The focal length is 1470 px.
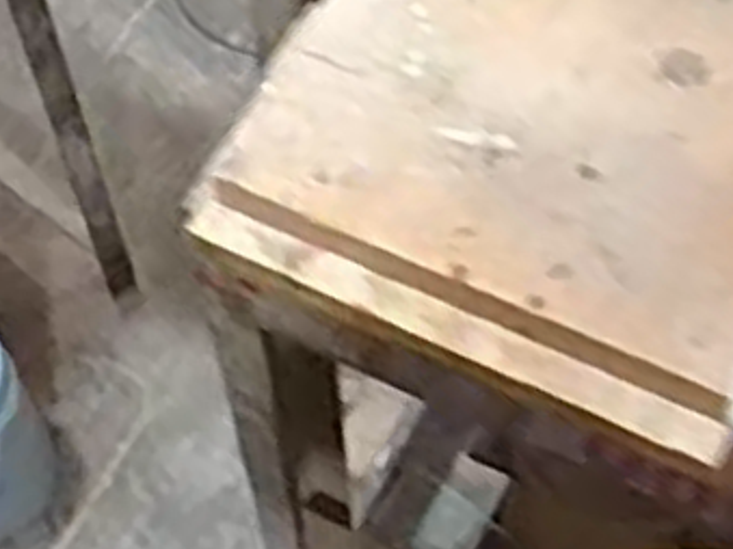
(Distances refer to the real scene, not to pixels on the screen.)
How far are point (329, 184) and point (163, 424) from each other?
95.9cm

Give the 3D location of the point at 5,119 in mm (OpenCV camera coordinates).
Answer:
(-472, -202, 1915)

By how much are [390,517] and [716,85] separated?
0.924 m

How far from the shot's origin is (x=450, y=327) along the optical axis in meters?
0.801

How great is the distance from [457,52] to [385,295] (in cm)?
15.3

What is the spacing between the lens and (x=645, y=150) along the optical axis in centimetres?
81.3

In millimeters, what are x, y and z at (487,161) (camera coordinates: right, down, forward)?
(67, -63, 817)

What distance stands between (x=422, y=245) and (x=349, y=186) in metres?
0.054

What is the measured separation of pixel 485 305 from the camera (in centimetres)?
79.3

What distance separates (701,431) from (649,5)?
26.0 centimetres

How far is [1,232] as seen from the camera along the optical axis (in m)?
1.793

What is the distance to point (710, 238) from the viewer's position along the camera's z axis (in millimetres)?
783

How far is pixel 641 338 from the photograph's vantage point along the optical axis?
2.493 ft

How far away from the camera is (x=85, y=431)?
1.679 meters

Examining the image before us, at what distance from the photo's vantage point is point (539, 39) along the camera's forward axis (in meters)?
0.854

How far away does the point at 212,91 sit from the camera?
195.1 cm

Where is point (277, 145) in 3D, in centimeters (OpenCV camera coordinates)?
(-5.0, -7.3, 82.6)

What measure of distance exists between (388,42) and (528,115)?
9.6 centimetres
